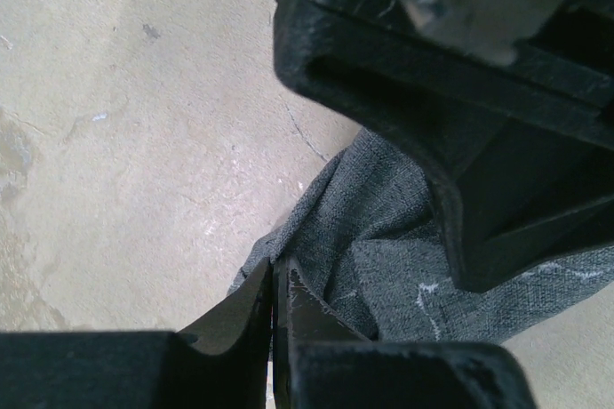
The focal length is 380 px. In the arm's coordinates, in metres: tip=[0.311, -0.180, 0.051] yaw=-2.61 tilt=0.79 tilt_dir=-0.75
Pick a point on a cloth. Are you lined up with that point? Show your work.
Cloth: at (358, 233)
Where the gripper would land, going straight down: (305, 245)
Error right in the picture: about 0.028 m
Error up in the picture: about 0.010 m
Picture right, in the arm's axes = (cos(yaw), sin(yaw)) = (cos(-2.61), sin(-2.61)) = (-0.862, -0.507)
Picture up, in the arm's axes = (-sin(yaw), cos(yaw)) = (0.507, -0.862)
Move = error right * picture right + error up * picture up = 0.028 * (-0.862, -0.507) + 0.010 * (0.507, -0.862) = (-0.019, -0.023) m
Target = tip + move = (0.311, -0.180) + (-0.019, -0.023) = (0.292, -0.203) m
Distance to move = sqrt((-0.019)^2 + (-0.023)^2) = 0.030 m
Lined up (within 0.02 m)? 0.030 >= 0.02, so no
